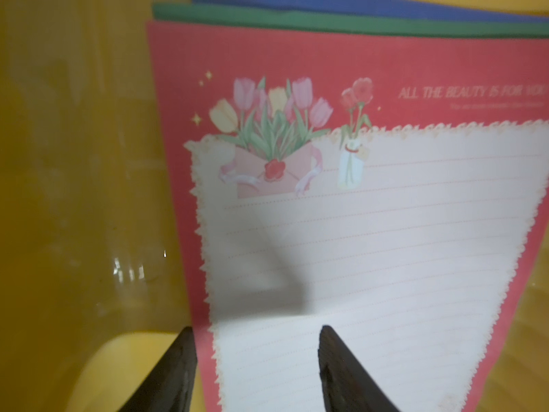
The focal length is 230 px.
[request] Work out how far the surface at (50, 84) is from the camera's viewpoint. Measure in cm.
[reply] Roughly 5.6cm from the viewpoint.
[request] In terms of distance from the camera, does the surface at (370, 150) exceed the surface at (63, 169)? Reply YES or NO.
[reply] YES.
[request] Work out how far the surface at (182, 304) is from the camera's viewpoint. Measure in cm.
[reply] About 8.8cm from the camera.
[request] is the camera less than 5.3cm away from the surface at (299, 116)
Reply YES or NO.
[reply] NO.
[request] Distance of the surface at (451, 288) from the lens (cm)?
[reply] It's 12.2cm away.
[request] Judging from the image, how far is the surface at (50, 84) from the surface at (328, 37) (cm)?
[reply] My estimate is 7.9cm.
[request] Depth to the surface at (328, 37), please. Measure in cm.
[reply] The depth is 7.1cm.
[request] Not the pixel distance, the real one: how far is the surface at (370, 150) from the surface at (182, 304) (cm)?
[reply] 8.9cm
